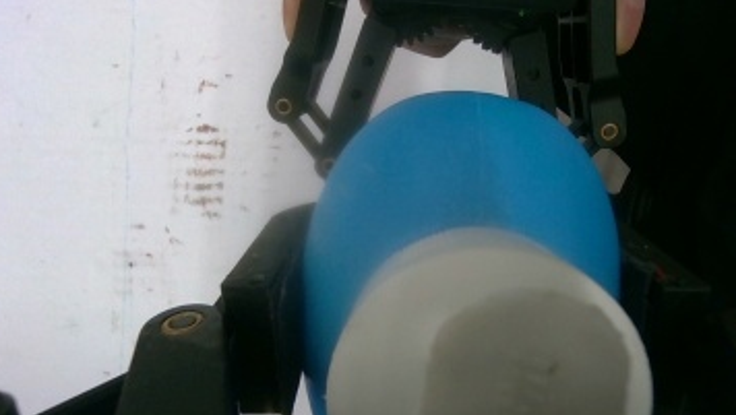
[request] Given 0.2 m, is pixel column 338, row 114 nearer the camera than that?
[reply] Yes
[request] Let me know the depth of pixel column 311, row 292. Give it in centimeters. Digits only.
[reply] 8.0
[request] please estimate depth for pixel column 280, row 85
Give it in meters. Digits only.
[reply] 0.135
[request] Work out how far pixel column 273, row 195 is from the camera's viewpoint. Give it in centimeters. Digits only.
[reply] 35.5
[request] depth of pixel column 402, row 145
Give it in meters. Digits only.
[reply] 0.072
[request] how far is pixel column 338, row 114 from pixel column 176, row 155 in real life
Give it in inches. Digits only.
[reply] 10.3
